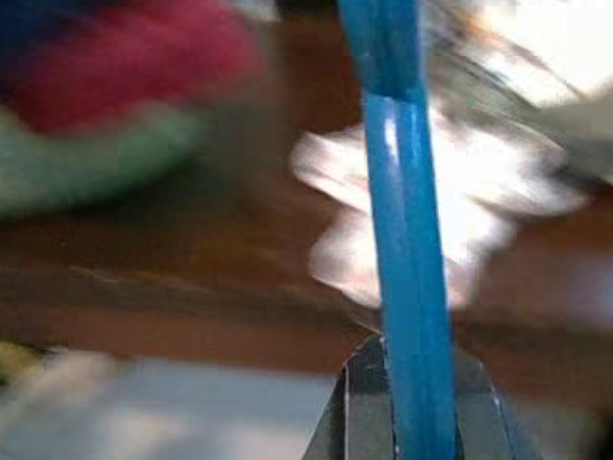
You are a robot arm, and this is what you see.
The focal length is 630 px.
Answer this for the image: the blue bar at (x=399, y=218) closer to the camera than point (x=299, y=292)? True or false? true
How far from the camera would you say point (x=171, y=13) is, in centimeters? 34.8 centimeters
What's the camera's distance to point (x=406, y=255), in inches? 2.6 inches
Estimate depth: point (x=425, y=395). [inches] 2.6 inches
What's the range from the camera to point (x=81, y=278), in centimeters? 33.0 centimeters
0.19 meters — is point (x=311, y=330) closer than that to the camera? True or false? false
